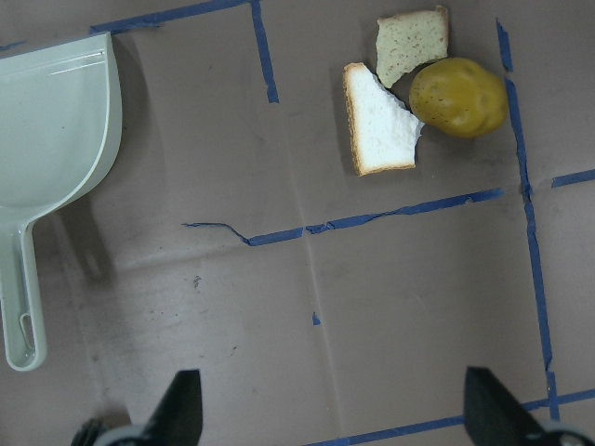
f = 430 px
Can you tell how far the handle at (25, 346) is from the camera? About 37.9 centimeters from the camera.
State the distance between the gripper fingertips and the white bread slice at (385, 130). It's 31.2 centimeters.
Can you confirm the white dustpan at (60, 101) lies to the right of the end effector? No
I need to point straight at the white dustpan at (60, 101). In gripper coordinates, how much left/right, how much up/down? Shift 25.3 centimeters left and 14.9 centimeters up.
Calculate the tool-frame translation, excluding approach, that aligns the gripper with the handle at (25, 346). The gripper should go 25.4 centimeters left and 7.5 centimeters down.
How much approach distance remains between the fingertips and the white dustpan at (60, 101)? 29.2 centimeters from the fingertips.
